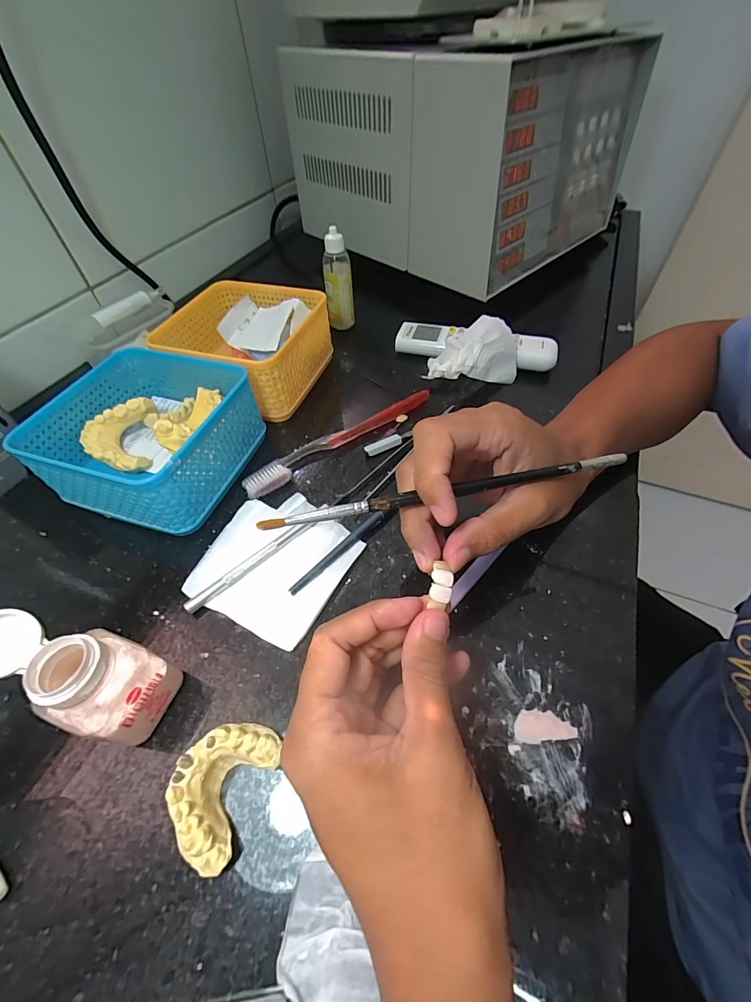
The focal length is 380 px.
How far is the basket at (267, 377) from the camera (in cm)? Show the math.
Edges: (187, 303), (315, 384)
Physical span across the line of sight ≈ 15.0 cm
Span in pixels = √((315 - 187)² + (384 - 303)²) = 151 px
Depth = focal length · physical span / span in pixels = 380 · 15.0 / 151 = 37.7 cm
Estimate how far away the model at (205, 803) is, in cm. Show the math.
Edges: (264, 725), (191, 868)
Physical span across the line of sight ≈ 7.7 cm
Span in pixels = √((264 - 191)² + (868 - 725)²) = 161 px
Depth = focal length · physical span / span in pixels = 380 · 7.7 / 161 = 18.2 cm
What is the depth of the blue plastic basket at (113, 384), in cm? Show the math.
Edges: (4, 441), (263, 441)
Physical span across the line of sight ≈ 20.7 cm
Span in pixels = 263 - 4 = 259 px
Depth = focal length · physical span / span in pixels = 380 · 20.7 / 259 = 30.4 cm
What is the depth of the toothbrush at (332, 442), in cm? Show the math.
Edges: (246, 493), (427, 390)
Physical span across the line of sight ≈ 18.2 cm
Span in pixels = √((427 - 246)² + (493 - 390)²) = 208 px
Depth = focal length · physical span / span in pixels = 380 · 18.2 / 208 = 33.2 cm
